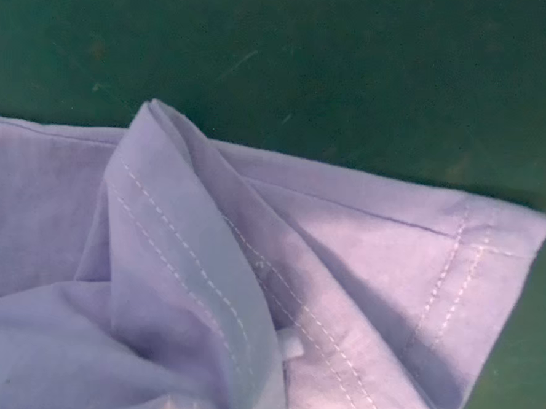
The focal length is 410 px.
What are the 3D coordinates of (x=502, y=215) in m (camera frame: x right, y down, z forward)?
(0.061, 0.003, 0.126)

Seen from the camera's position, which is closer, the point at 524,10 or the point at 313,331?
the point at 524,10

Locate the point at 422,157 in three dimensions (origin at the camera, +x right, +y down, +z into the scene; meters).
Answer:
(0.040, -0.012, 0.125)

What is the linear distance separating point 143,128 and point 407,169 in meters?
0.076

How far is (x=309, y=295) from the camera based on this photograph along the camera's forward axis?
0.133 m

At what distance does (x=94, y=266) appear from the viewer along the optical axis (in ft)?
0.451

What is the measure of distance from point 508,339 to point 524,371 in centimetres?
1.1

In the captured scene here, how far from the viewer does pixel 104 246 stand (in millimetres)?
136

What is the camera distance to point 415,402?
0.138 meters

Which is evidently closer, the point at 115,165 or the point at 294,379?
the point at 115,165

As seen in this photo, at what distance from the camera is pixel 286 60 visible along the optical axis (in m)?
0.122

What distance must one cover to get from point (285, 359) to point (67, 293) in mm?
77

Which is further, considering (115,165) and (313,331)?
(313,331)

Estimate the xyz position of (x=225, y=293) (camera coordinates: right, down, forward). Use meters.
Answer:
(-0.014, 0.024, 0.116)

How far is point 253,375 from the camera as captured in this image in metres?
0.116

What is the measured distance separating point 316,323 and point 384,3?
0.288 feet

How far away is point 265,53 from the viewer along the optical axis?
4.80 inches

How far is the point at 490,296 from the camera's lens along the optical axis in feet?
0.434

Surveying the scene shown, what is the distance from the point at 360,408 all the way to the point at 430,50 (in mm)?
104

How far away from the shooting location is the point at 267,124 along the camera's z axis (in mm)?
127

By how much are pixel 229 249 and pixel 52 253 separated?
72 mm
